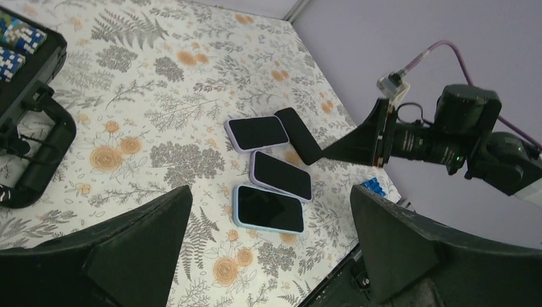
1. How far is the surface at (291, 83) from where the picture was taken? Measure in centimetres. Number only.
78.1
2. How far is the surface at (522, 50) from where the picture was taken? Measure in centimetres. Number only.
61.8
3. Estimate how far from the lens the surface at (50, 259) is. Measure in centimetres. Number only.
5.6
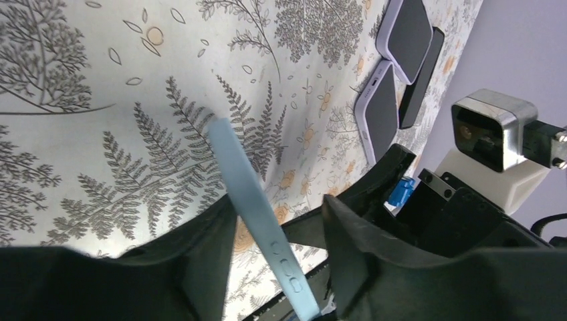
4. How far is the surface at (354, 96) from where the picture was taken? Measure in centimetres. Number only.
30.0
5. How far is the surface at (513, 172) from where the picture was taken? Measure in centimetres. Number only.
18.0
6. Estimate how far from the lens the surface at (249, 291) is. Measure in centimetres. Number only.
27.8
